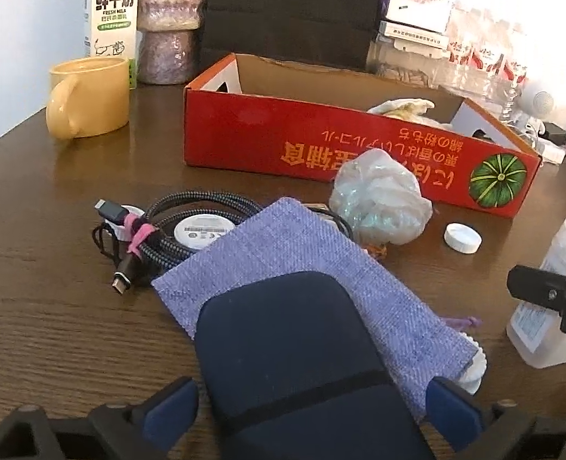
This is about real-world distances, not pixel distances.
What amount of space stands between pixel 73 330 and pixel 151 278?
0.06 meters

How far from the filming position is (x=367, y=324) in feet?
0.57

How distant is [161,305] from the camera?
0.698 ft

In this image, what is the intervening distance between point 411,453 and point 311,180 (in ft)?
0.90

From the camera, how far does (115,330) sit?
194 mm

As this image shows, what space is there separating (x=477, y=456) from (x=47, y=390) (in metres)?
0.18

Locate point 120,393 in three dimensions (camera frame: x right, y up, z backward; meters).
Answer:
(-0.075, -0.071, -0.163)

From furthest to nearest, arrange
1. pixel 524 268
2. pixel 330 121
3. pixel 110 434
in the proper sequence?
1. pixel 330 121
2. pixel 524 268
3. pixel 110 434

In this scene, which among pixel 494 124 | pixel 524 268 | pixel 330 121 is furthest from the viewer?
pixel 494 124

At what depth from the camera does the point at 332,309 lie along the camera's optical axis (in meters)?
0.16

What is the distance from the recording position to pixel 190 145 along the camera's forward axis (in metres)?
0.35

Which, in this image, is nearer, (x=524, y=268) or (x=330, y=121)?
(x=524, y=268)

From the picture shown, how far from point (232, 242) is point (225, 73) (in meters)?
0.30

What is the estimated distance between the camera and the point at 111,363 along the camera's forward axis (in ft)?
0.58

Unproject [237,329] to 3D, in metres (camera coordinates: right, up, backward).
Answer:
(-0.018, -0.039, -0.157)

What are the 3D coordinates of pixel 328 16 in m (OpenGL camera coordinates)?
(0.063, 0.327, -0.557)

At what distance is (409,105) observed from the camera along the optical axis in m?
0.40

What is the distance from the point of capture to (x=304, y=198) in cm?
33.0

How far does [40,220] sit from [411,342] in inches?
10.57

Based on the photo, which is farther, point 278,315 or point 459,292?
point 459,292

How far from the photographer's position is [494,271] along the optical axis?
28.0 centimetres

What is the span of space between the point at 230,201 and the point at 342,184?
79 millimetres
